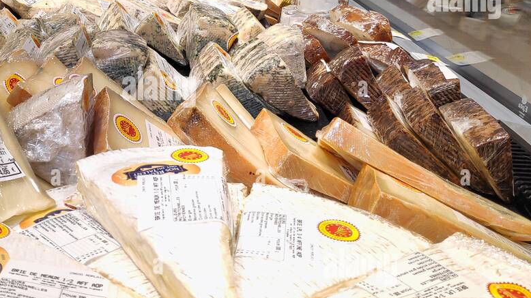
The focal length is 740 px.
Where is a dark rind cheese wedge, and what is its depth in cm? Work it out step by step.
Pixel: (483, 143)
Edge pixels: (457, 101), (512, 199)
Span in the image = sqrt((512 - 457)^2 + (199 - 101)^2) = 112 px
Physical span ≈ 8.4 cm
Depth = focal length * physical span / span in the image = 740 * 8.4 / 112 = 55.5 cm
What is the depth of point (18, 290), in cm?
34.3
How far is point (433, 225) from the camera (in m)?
0.47
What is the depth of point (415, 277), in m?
0.38
